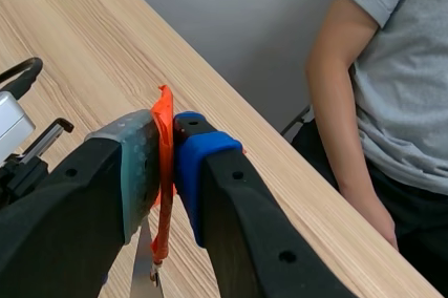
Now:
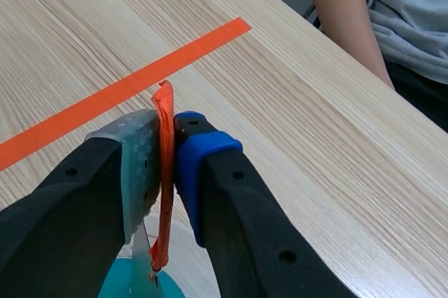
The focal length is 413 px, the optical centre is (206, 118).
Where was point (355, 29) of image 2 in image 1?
[335, 127]
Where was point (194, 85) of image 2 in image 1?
hidden
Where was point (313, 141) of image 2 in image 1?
hidden
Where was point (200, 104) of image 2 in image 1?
hidden
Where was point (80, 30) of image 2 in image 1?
hidden
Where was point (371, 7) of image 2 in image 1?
[354, 106]
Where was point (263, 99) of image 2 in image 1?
hidden
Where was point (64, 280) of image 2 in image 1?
on the gripper
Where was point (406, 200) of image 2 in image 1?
out of view
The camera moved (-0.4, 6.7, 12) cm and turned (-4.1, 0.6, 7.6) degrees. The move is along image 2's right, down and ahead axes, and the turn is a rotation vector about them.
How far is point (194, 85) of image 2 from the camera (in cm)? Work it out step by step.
Match in image 1: hidden, so can't triangulate
Depth by eye ≈ 36.5 cm
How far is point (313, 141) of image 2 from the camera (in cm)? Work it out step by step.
Match in image 1: hidden, so can't triangulate
Depth by eye ≈ 35.5 cm
